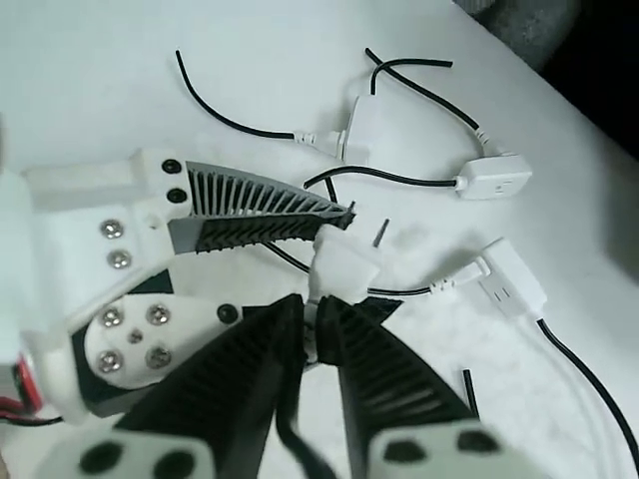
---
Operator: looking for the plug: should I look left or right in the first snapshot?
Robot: right
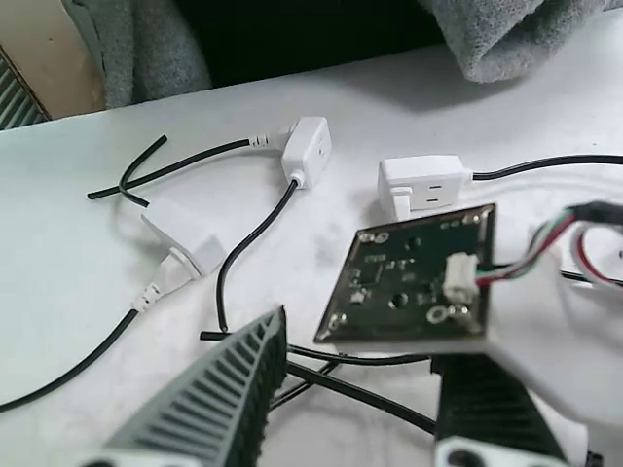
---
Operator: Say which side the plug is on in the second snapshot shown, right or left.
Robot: right
